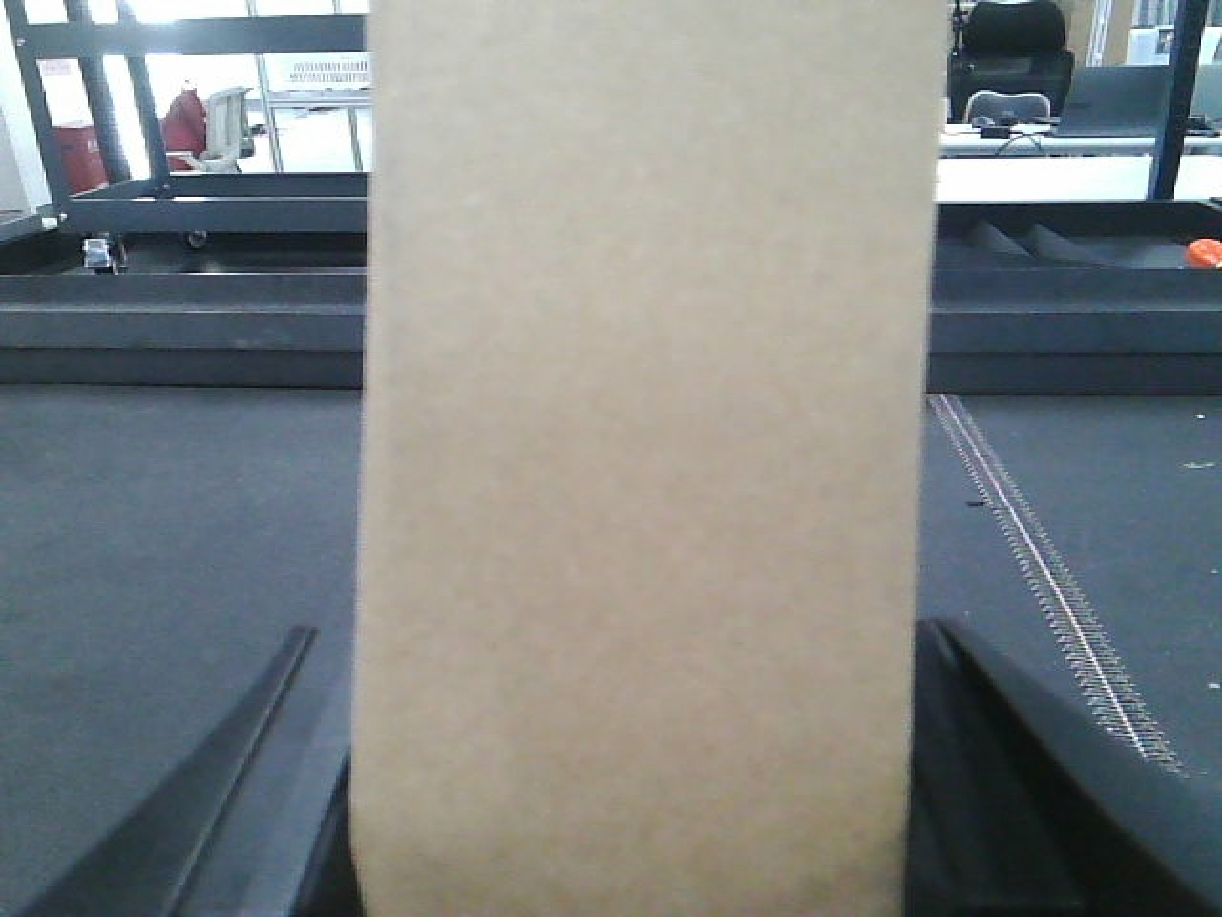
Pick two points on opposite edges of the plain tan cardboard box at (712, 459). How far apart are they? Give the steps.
Actual span ~ 4.8 cm
Edges: (363, 451), (918, 464)
Apparent span = sqrt((918 - 363)**2 + (464 - 451)**2) = 555 px
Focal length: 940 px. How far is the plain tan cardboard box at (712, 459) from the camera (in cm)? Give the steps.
Depth = focal length * actual span / apparent span = 940 * 4.8 / 555 = 8.1 cm
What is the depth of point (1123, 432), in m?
0.79
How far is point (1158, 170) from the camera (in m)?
1.75
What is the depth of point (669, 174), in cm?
7.8
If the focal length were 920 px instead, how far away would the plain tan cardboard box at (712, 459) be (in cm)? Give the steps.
Depth = focal length * actual span / apparent span = 920 * 4.8 / 555 = 8.0 cm
